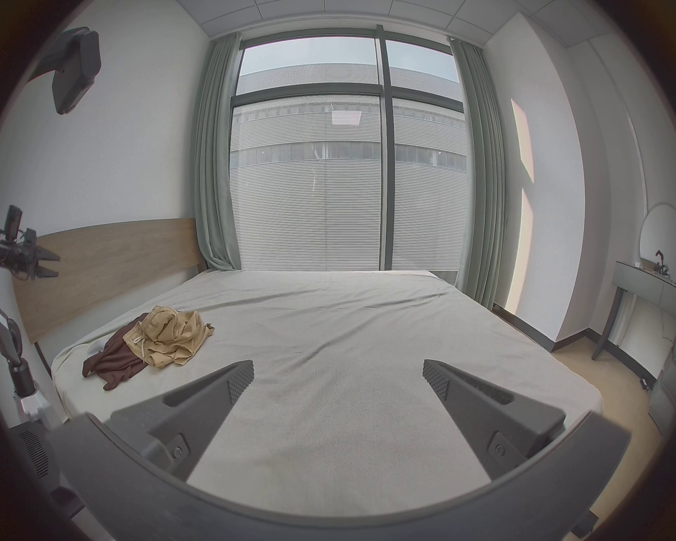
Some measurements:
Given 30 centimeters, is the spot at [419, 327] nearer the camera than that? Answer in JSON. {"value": false}
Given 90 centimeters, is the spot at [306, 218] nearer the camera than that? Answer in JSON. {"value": false}
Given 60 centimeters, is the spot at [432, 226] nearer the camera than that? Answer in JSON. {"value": false}
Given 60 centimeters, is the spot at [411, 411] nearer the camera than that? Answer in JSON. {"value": true}
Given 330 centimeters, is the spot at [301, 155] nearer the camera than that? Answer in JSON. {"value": true}
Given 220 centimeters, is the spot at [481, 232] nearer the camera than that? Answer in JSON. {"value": true}
